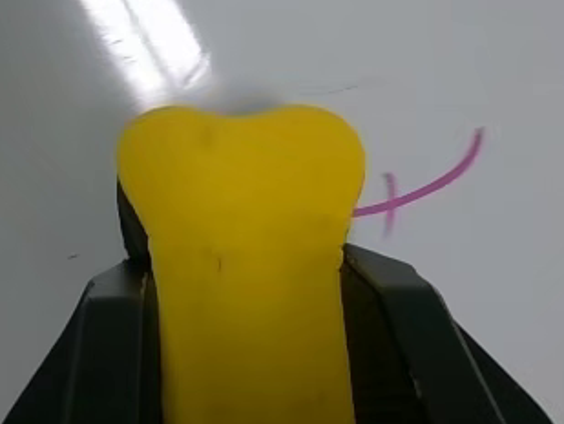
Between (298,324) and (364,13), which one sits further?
(364,13)

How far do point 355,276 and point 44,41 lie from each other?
0.066 meters

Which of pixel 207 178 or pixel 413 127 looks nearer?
pixel 207 178

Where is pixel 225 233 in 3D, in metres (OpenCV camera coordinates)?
(-0.007, 0.003, 0.092)

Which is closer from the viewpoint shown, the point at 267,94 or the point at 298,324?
the point at 298,324

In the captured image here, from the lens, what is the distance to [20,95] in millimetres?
113

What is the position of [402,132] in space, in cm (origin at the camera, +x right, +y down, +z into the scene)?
(2.1, -1.4, 13.2)

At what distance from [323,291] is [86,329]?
0.032 metres

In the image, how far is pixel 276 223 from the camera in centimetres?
9.4

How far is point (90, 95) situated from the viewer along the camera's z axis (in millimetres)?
117

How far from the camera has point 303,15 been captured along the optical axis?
128mm

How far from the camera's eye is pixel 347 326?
0.288 feet

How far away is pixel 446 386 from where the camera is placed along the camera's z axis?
0.233ft

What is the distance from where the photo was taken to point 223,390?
83mm

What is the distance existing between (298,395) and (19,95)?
2.62 inches

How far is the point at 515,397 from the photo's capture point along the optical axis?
0.072 m

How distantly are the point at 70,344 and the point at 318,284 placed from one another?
1.31 inches

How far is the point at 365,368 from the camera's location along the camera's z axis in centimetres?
8.2

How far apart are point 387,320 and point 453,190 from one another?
0.061m

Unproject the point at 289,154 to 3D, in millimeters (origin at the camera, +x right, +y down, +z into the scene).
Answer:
(1, -8, 99)
